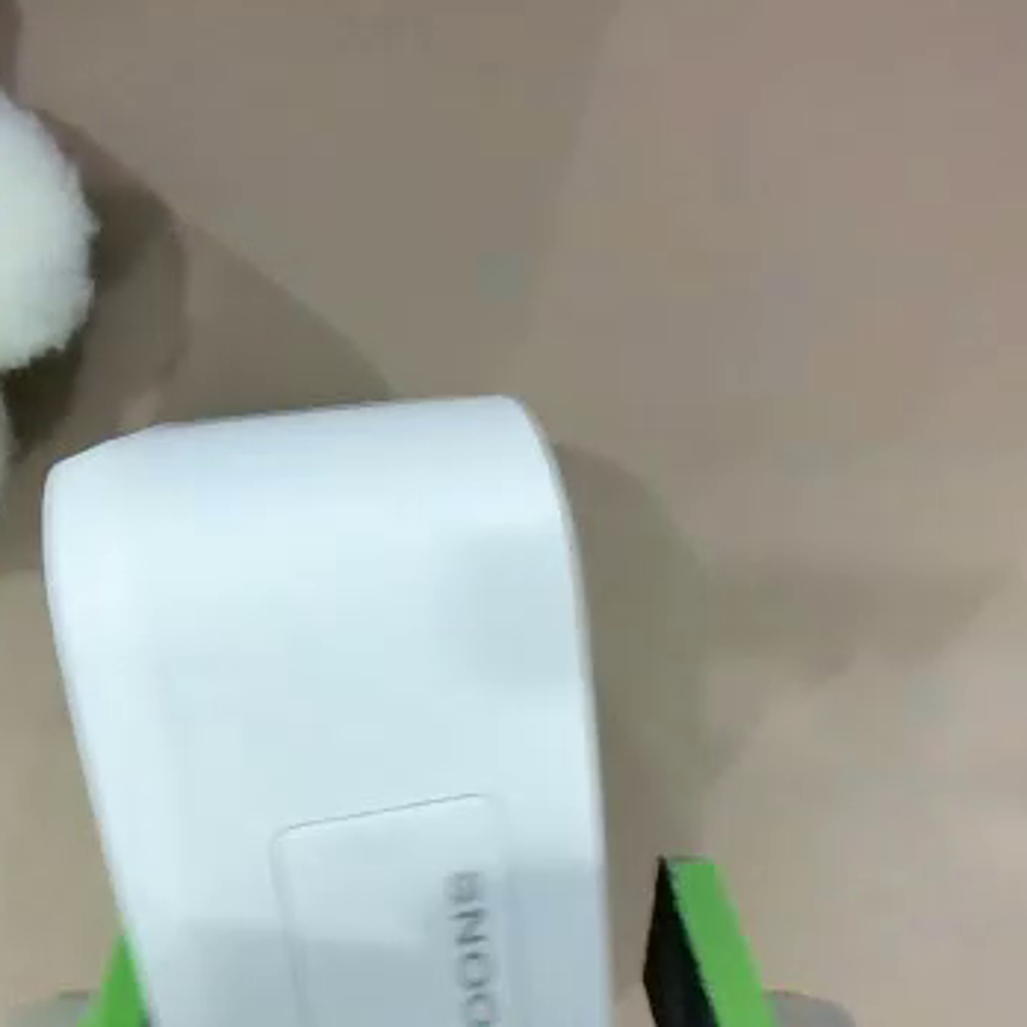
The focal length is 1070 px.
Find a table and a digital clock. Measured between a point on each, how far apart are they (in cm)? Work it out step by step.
Table: pixel (857, 364), depth ≈ 16.0 cm
Digital clock: pixel (329, 777), depth ≈ 9.9 cm
Offset in the image plane ≈ 10.1 cm
Depth offset = 16.0 - 9.9 = 6.1 cm
Straight-line distance = √(offset in the image plane² + depth offset²) = √(10.1² + 6.1²) = 11.8 cm
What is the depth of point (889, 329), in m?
0.159
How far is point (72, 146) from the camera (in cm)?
14.4
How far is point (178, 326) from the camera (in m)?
0.151
